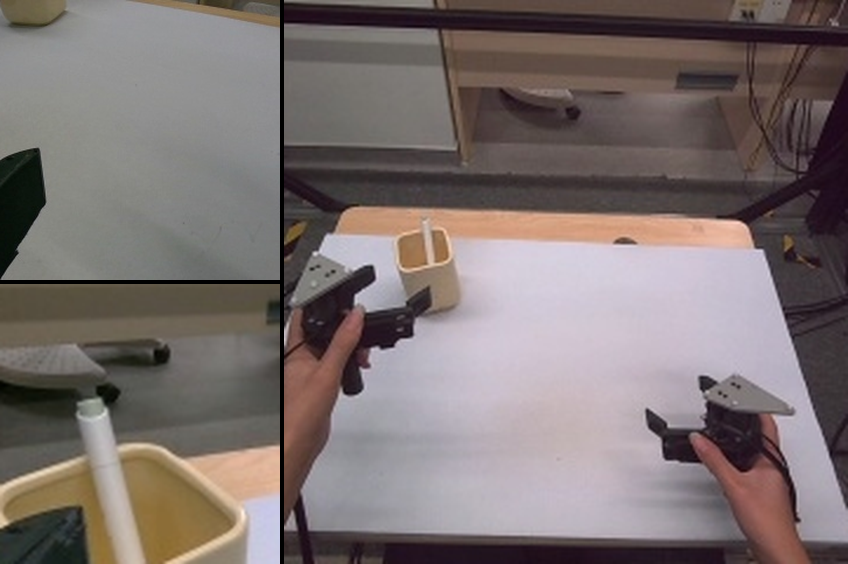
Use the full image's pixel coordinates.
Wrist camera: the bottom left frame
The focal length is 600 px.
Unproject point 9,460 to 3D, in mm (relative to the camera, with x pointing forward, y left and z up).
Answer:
(1620, 312, -97)

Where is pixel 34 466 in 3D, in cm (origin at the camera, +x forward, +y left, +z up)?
(159.5, 25.1, -10.9)

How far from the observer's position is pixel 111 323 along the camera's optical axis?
1461mm

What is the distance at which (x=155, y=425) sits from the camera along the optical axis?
70.10 inches

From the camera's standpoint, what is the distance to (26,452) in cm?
165.3

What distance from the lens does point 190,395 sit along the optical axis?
194.1 cm

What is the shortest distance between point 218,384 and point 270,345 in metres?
0.41

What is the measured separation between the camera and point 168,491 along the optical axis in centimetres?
27.7

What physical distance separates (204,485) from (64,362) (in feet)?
5.45

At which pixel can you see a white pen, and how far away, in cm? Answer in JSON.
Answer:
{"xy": [108, 494], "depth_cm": 24.9}

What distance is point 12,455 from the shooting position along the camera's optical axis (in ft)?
5.40

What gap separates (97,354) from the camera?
7.281 feet

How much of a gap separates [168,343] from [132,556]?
2083mm

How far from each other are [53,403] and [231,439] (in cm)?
54.2

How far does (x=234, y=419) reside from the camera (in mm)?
1807
